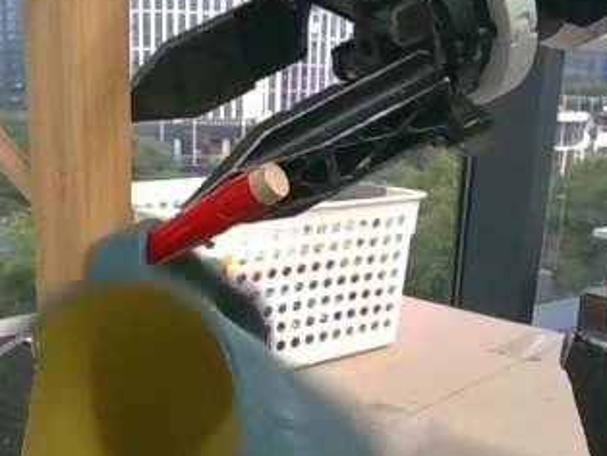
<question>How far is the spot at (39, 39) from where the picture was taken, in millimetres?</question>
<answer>About 205 millimetres.</answer>
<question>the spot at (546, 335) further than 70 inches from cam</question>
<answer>No.</answer>
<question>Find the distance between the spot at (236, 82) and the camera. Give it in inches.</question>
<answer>About 10.3 inches.</answer>
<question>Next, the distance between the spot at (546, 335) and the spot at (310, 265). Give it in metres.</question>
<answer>About 0.278 metres.</answer>
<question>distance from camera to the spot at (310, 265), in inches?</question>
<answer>About 23.3 inches.</answer>
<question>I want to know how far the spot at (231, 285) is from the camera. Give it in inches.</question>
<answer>About 8.7 inches.</answer>
